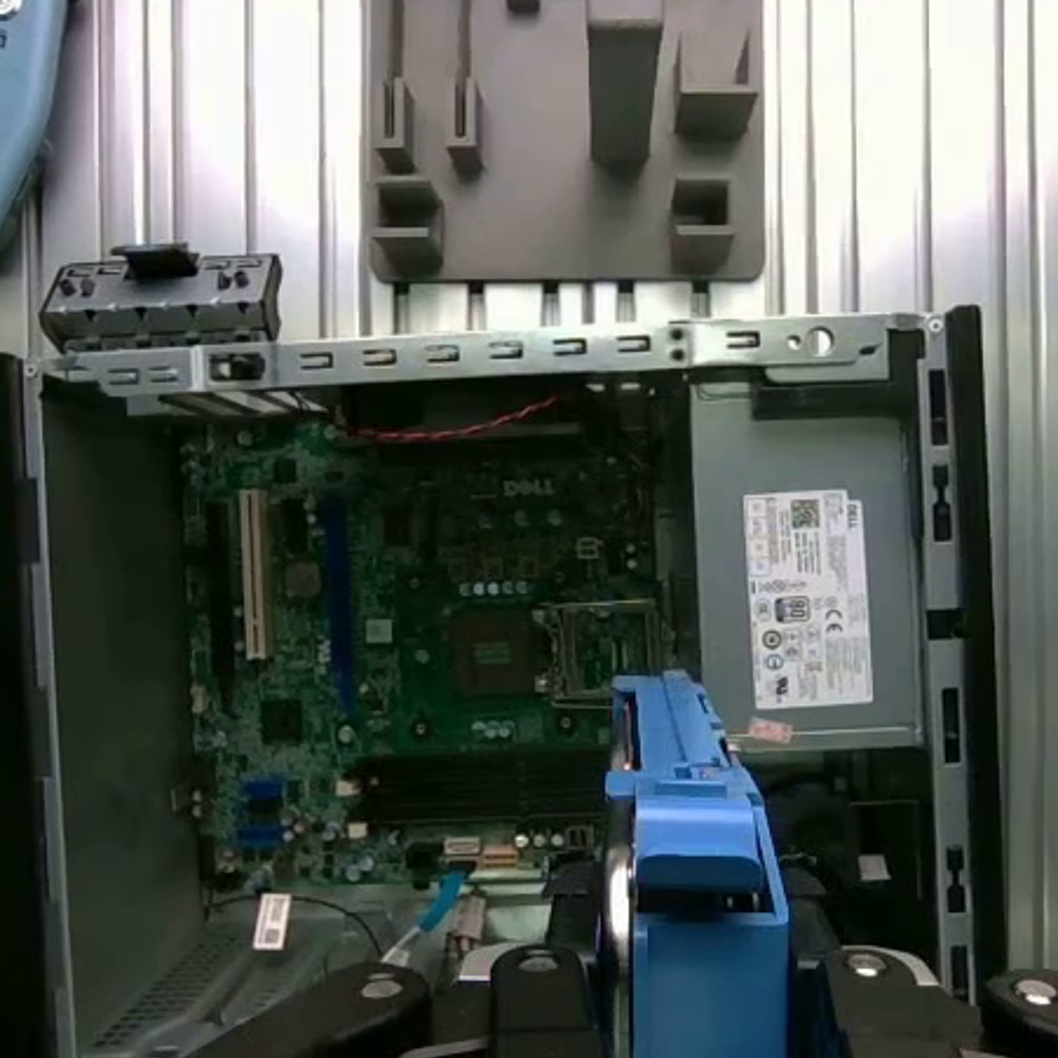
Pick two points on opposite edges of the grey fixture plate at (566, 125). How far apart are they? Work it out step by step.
Actual size ≈ 20.1 cm
Edge pixels: (371, 127), (761, 127)
Apparent size = 761 − 371 = 390 px
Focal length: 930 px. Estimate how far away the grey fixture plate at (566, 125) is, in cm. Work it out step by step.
Distance = focal length × actual size / apparent size = 930 × 20.1 / 390 = 47.9 cm
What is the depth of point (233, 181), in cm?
49.2
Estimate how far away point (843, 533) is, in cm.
33.4
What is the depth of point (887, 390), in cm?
32.8
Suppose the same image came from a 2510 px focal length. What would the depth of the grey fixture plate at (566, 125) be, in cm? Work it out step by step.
Distance = focal length × actual size / apparent size = 2510 × 20.1 / 390 = 129.4 cm
